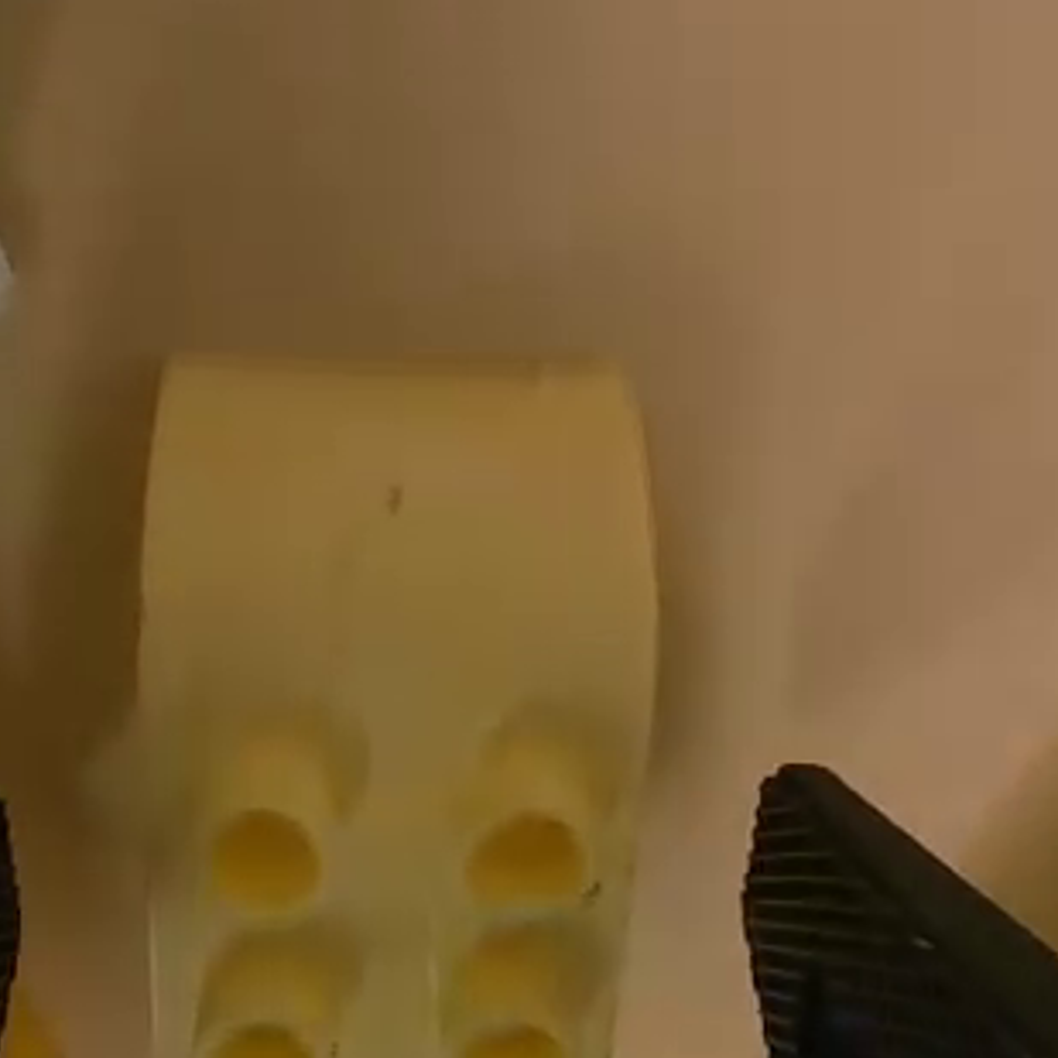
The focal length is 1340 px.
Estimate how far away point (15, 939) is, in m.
0.095
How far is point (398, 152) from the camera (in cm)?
9.1
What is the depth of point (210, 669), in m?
0.082
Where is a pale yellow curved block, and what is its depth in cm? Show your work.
Location: (398, 696)
Edge pixels: (129, 735), (649, 745)
Apparent span = sqrt((649 - 129)**2 + (745 - 735)**2) = 520 px
Real span ~ 3.3 cm
Depth = focal length * real span / apparent span = 1340 * 3.3 / 520 = 8.5 cm
